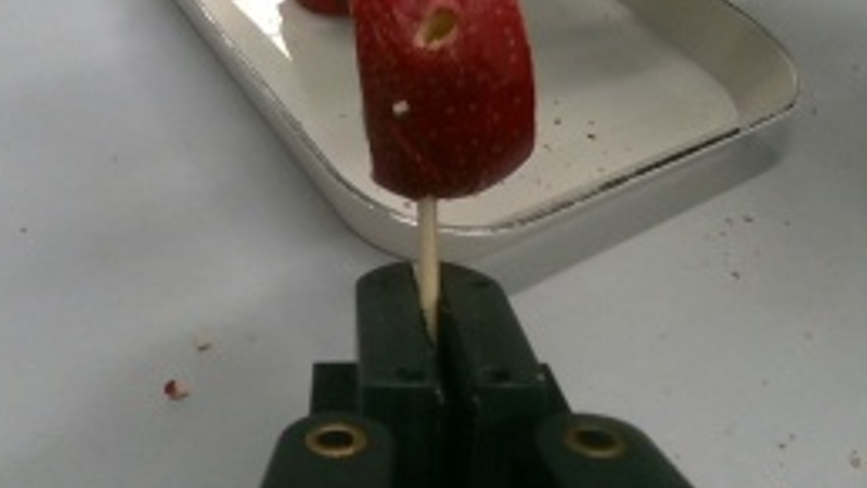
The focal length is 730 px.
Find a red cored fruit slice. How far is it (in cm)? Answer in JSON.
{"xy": [441, 38], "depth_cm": 7.8}
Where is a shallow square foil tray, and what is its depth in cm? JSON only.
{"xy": [663, 72], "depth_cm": 21.9}
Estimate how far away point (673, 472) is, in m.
0.063
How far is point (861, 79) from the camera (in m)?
0.242
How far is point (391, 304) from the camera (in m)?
0.091
